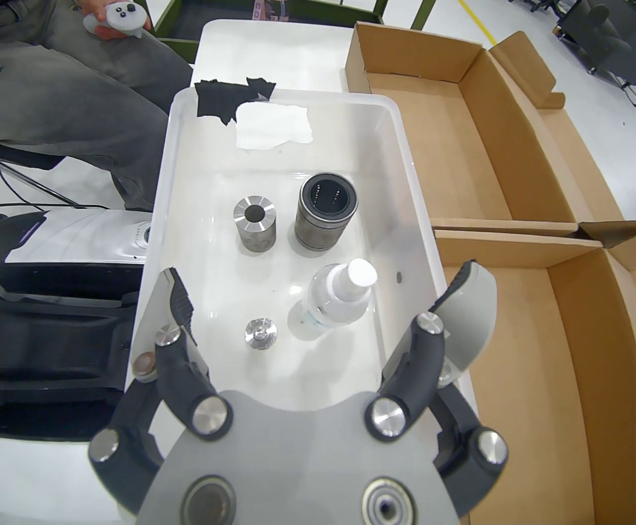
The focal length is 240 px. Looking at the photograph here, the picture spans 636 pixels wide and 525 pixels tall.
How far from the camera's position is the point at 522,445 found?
0.688 feet

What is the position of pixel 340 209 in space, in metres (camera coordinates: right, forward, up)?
(0.027, 0.224, 0.040)

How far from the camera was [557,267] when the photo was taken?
27.0 cm

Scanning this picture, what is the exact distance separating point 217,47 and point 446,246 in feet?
1.494

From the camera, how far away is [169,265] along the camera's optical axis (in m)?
0.168

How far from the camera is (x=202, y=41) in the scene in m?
0.372

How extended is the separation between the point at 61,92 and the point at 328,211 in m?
0.485

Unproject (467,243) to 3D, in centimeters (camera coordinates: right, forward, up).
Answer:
(14.7, 21.7, 0.8)

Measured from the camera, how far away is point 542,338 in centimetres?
25.1

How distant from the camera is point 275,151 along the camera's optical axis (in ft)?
0.863

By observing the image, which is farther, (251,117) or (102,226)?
(102,226)

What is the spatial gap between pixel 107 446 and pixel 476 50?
56.4 centimetres

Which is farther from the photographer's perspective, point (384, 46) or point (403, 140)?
point (384, 46)

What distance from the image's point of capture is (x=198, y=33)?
0.658 m

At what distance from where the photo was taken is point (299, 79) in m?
0.360

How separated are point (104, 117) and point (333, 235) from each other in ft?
1.495

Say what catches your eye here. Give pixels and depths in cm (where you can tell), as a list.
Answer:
- bore (254, 217): 22.3 cm
- small steel stud (260, 333)
- black linear bearing (326, 208)
- white cap (361, 273)

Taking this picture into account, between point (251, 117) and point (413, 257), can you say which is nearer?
point (413, 257)
